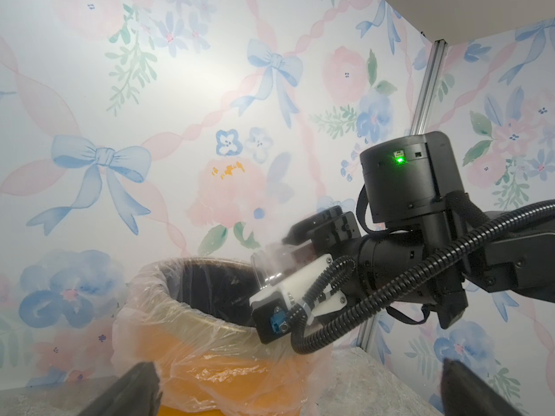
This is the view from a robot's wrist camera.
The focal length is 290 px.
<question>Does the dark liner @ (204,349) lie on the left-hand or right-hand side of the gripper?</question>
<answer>left</answer>
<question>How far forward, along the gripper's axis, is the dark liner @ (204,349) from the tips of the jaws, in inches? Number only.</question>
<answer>4.8</answer>
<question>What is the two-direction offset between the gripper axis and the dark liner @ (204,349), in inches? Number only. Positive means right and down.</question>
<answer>-3.5, 5.6</answer>
